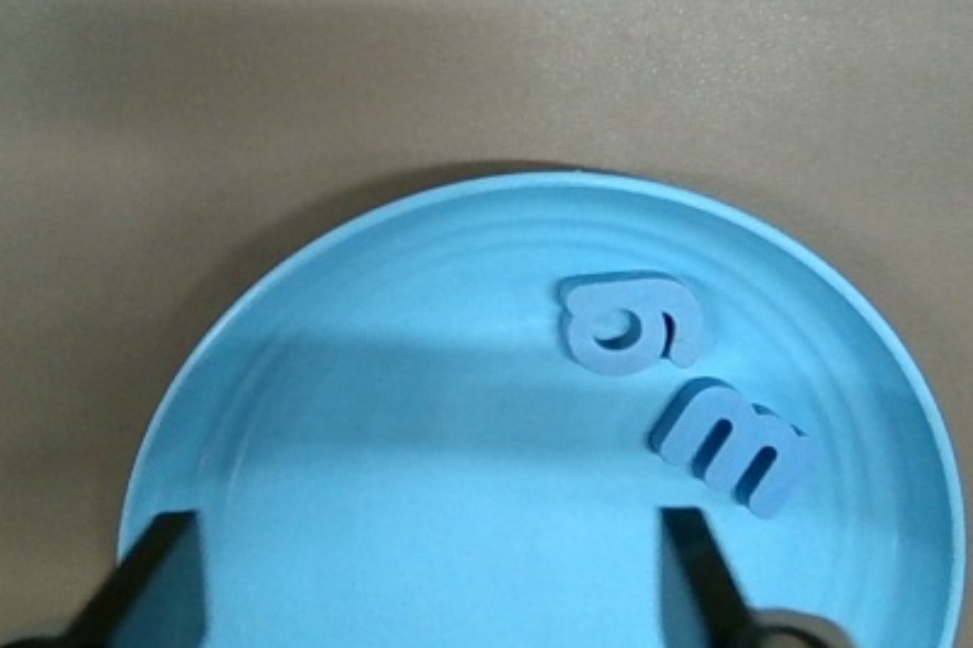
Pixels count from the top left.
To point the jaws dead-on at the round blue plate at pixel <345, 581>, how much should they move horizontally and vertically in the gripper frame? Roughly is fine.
3 centimetres to the left, 5 centimetres down

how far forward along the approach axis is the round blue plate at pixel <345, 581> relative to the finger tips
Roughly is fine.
~7 centimetres

